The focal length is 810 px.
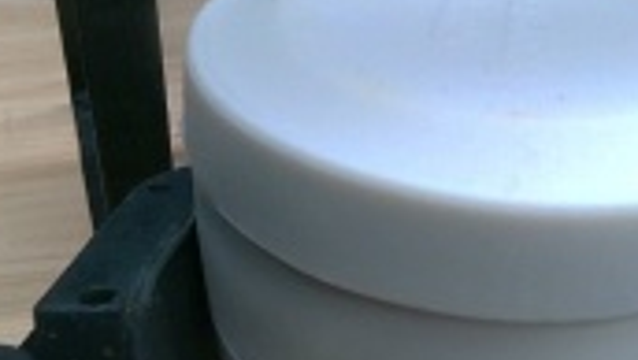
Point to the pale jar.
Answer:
[487,287]

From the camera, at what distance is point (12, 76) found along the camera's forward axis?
300 mm

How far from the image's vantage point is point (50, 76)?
11.91 inches

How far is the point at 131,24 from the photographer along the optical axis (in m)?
0.111

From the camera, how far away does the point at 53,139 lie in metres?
0.266

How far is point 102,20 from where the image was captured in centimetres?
11.0
